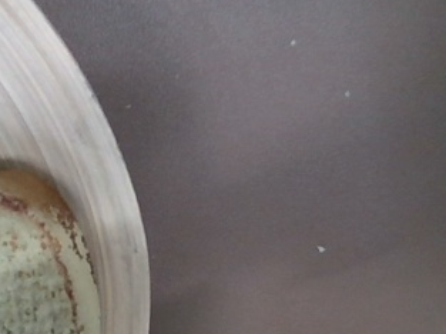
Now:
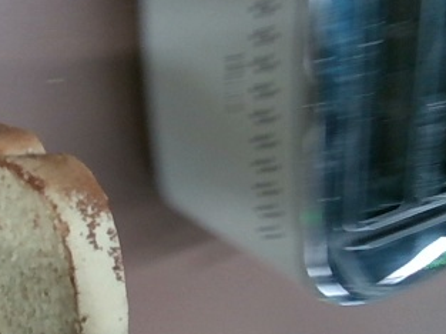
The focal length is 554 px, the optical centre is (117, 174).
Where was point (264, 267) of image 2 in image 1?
out of view
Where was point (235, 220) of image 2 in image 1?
out of view
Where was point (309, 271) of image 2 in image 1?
out of view
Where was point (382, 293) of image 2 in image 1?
out of view
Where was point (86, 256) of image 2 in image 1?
moved
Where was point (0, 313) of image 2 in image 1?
moved
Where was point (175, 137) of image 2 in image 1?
out of view
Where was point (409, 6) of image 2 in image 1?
out of view
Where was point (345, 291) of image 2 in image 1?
out of view
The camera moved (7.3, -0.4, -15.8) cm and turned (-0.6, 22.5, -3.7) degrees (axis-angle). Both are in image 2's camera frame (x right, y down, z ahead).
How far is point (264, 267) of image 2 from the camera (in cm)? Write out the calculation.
Match in image 1: out of view, so can't triangulate
Estimated depth ≈ 50.7 cm
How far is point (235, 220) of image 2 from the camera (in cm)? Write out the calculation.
Match in image 1: out of view, so can't triangulate
Estimated depth ≈ 32.9 cm
